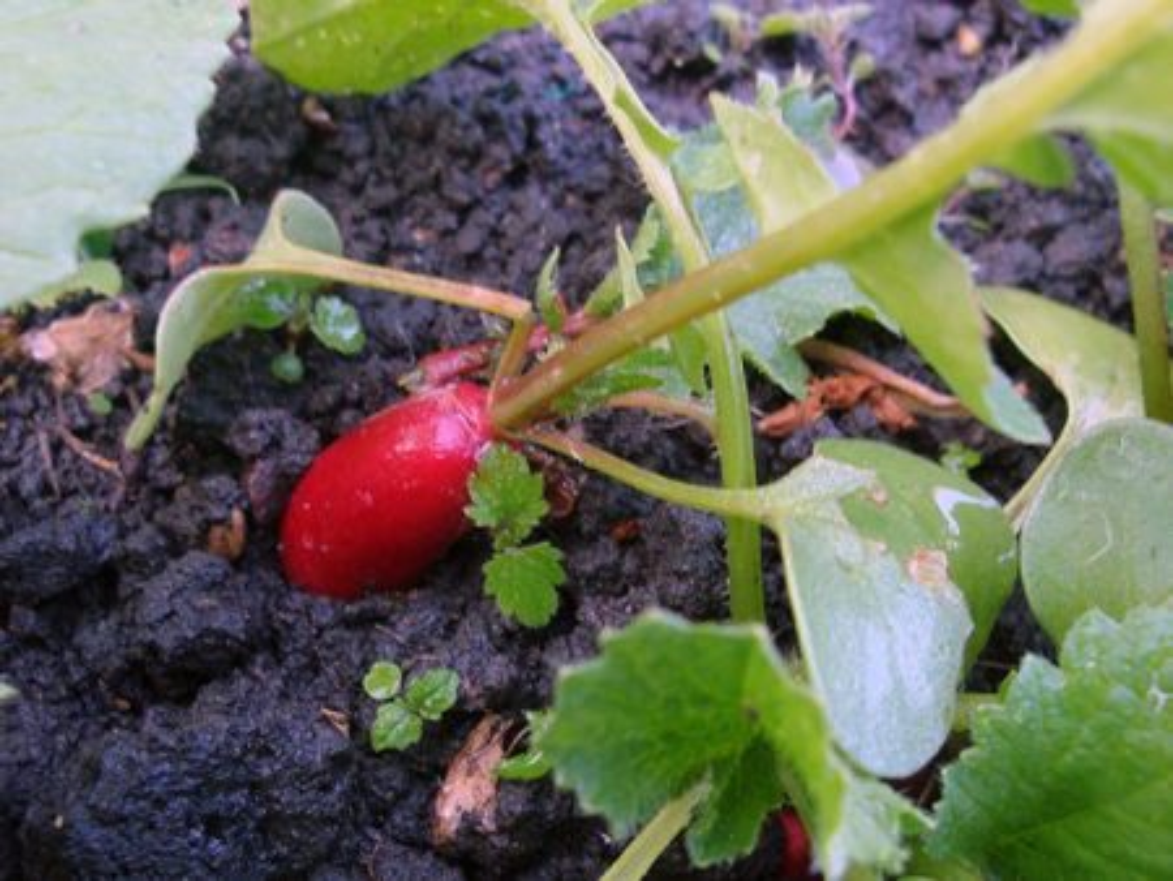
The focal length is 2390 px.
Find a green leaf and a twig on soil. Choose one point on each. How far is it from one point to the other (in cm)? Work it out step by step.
Green leaf: at (884, 267), depth ≈ 21.3 cm
Twig on soil: at (887, 379), depth ≈ 29.2 cm
Difference across the image ≈ 1.3 cm
Depth difference = 29.2 - 21.3 = 7.9 cm
Distance = √(difference across the image² + depth difference²) = √(1.3² + 7.9²) = 8.0 cm
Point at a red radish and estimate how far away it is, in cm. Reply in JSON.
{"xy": [387, 496], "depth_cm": 26.4}
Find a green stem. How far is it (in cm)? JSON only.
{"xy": [389, 280], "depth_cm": 27.2}
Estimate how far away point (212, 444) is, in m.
0.28
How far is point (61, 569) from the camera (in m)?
0.27
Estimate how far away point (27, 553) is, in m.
0.27
